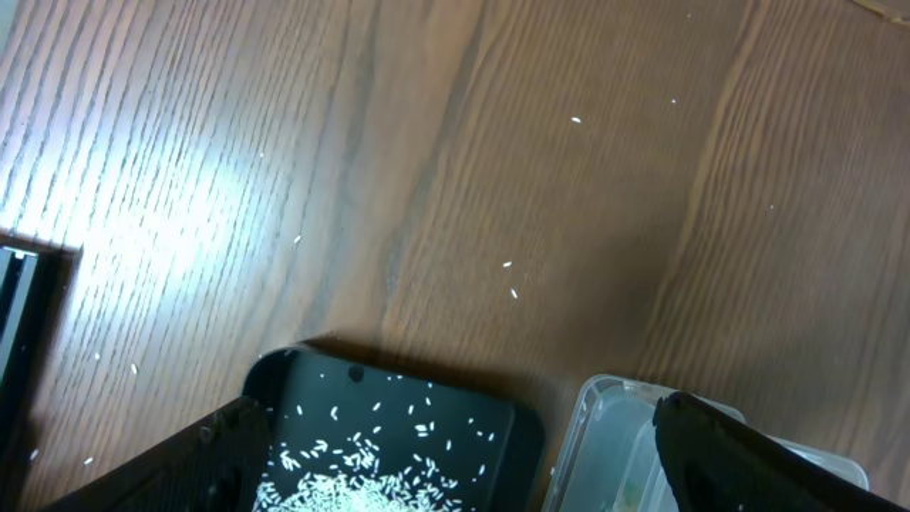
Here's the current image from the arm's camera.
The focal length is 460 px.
am i left of the black tray near (285, 384) -> no
How far off is the black tray near (285, 384) from whoever took this picture in inches? Roughly is fine. Digits only. -> 12
